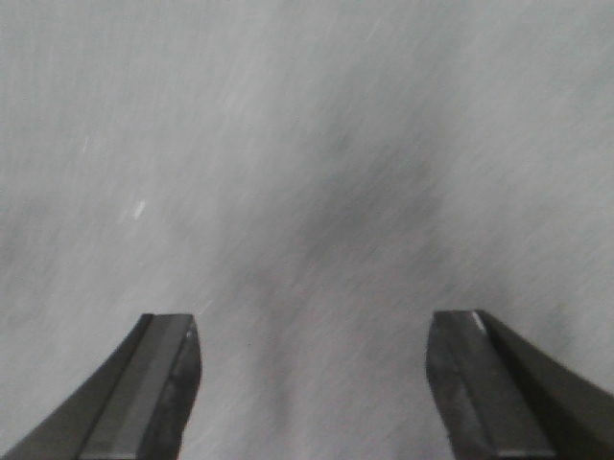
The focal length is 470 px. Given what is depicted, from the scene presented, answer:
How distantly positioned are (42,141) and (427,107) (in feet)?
0.67

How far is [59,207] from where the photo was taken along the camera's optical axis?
0.25 meters

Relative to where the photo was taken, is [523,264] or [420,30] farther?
[420,30]

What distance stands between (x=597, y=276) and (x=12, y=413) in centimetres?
29.0

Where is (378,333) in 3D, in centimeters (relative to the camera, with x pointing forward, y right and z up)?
(23.4, 3.5, -5.9)

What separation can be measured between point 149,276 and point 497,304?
174 millimetres

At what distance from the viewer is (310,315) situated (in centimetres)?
23.8

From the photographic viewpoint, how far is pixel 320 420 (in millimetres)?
228

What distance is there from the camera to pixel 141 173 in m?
0.25

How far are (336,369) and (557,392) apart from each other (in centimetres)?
16.5

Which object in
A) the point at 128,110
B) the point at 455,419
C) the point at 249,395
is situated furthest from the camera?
the point at 128,110

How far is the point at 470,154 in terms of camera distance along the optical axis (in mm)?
247

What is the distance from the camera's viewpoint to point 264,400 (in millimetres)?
231

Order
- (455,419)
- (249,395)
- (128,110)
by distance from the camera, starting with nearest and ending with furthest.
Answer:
(455,419), (249,395), (128,110)

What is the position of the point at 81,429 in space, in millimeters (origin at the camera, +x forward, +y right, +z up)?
(73, -34, -33)

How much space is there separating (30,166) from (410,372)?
8.71 inches

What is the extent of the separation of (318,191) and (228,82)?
0.253 ft

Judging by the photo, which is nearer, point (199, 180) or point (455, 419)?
point (455, 419)

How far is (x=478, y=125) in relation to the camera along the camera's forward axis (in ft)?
0.82

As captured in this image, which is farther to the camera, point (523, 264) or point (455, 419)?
point (523, 264)

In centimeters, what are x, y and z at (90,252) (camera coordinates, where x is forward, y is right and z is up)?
(24.5, -11.1, -2.0)

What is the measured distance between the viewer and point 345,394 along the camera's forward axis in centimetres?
23.0

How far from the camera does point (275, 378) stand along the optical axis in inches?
9.18
